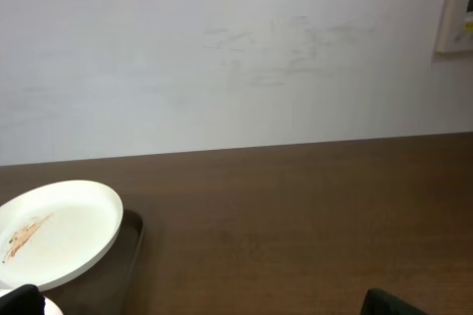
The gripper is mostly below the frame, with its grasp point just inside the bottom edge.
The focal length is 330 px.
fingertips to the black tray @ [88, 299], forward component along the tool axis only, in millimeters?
183 mm

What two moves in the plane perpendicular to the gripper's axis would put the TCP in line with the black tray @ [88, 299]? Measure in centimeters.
11 cm left; 18 cm down

